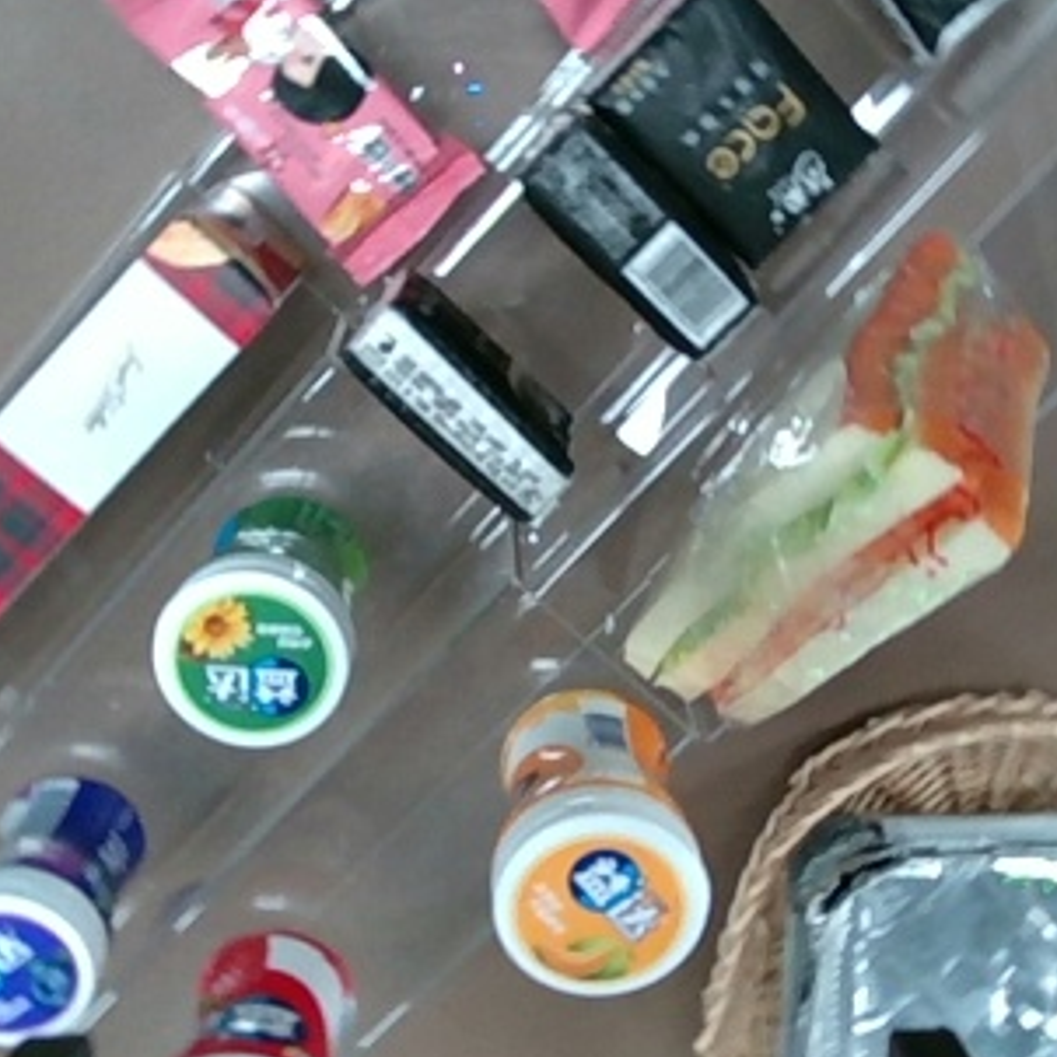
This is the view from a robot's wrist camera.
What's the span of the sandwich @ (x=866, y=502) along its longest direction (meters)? Approx. 0.140 m
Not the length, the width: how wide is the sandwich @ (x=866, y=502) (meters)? Approx. 0.056 m
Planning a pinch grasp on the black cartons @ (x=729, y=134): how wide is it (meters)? Approx. 0.068 m
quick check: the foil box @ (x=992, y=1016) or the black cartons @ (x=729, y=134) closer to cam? The black cartons
